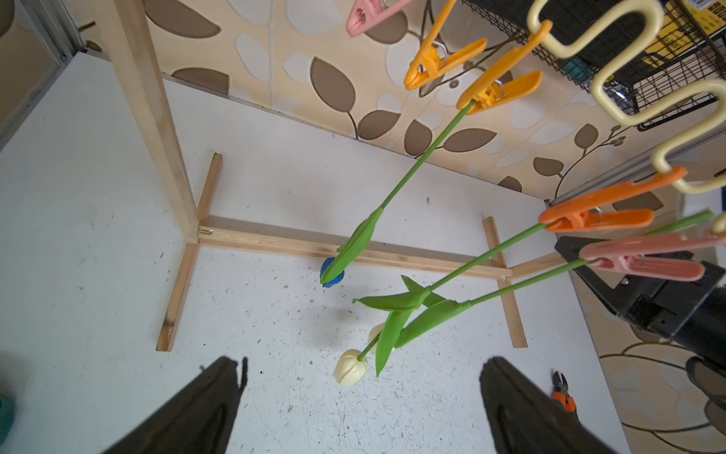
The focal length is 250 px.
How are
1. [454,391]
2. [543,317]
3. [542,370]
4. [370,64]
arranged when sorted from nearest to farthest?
[454,391] → [370,64] → [542,370] → [543,317]

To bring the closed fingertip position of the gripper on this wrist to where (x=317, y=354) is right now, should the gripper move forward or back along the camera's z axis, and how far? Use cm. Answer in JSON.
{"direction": "forward", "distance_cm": 27.3}

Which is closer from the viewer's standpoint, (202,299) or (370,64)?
(202,299)

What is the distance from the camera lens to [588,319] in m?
0.695

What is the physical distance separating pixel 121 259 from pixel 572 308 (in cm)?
89.7

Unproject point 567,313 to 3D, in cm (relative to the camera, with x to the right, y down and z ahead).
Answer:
(49.7, 19.7, 61.2)

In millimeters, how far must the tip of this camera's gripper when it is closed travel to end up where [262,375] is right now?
303

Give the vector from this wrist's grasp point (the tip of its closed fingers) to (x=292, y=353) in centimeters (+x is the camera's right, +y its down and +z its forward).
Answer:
(-9.9, 11.8, 26.1)

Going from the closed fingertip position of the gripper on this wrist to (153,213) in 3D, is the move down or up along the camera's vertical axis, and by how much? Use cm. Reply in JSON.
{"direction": "up", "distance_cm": 6.8}

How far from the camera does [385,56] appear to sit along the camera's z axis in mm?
440

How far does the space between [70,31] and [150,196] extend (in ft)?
0.968

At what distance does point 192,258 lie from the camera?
341 mm

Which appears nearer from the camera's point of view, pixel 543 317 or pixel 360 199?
pixel 360 199

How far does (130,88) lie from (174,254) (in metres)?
0.267

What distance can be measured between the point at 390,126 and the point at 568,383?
24.96 inches

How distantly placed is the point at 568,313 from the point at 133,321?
2.770ft

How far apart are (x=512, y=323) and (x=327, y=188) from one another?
17.96 inches

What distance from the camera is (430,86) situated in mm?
486

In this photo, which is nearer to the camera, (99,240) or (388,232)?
(99,240)

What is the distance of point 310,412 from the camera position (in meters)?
0.338

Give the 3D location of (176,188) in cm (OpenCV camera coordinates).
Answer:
(-17.7, -3.4, 24.2)

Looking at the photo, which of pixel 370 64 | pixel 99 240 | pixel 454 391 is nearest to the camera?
pixel 99 240

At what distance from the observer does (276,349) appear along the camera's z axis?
352 millimetres

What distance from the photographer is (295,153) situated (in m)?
0.494

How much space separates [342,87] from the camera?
49.1 cm

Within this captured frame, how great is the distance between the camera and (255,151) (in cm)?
46.2

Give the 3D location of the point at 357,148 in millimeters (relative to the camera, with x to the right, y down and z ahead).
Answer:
(-10, -162, 562)
